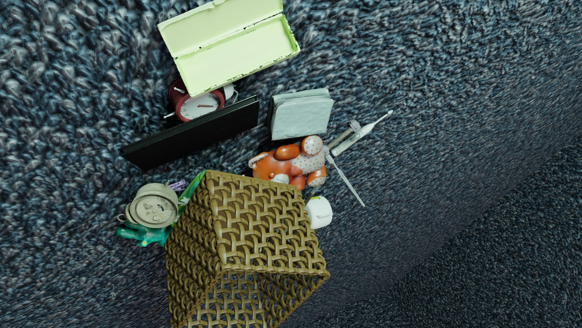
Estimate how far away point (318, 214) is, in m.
1.21
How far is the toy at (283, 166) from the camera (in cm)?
94.9
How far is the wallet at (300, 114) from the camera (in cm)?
85.1
